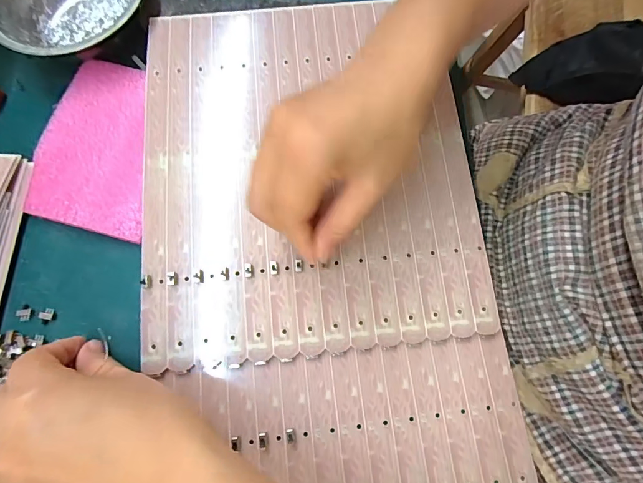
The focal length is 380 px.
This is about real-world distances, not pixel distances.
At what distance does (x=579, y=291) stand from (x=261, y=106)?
0.952ft

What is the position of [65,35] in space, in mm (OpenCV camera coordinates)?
(-221, -178, 335)

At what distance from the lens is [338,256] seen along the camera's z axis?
264 mm

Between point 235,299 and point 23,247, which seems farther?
point 23,247

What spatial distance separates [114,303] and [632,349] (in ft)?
1.222

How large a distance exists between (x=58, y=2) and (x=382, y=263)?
14.92 inches

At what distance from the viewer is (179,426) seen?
0.618 ft

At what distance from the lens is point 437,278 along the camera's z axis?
0.260 m

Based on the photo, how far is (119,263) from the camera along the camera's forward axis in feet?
0.942

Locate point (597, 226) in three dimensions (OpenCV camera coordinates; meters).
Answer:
(0.214, -0.011, 0.283)

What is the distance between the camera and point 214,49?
1.021 feet

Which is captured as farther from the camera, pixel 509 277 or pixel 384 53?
pixel 509 277

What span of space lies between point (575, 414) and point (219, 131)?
36.8 centimetres

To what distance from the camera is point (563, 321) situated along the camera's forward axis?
0.954 feet

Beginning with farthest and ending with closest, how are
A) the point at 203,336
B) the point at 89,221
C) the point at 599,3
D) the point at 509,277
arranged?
1. the point at 599,3
2. the point at 509,277
3. the point at 89,221
4. the point at 203,336

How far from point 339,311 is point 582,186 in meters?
0.237

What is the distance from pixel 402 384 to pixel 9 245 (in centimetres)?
30.0

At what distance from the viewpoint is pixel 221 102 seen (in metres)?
0.299

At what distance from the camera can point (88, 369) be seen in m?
0.235

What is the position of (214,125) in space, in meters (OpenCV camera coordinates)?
(-0.083, -0.089, 0.294)

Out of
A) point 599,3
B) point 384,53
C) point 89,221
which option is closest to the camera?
point 384,53

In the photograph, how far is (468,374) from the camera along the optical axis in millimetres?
250
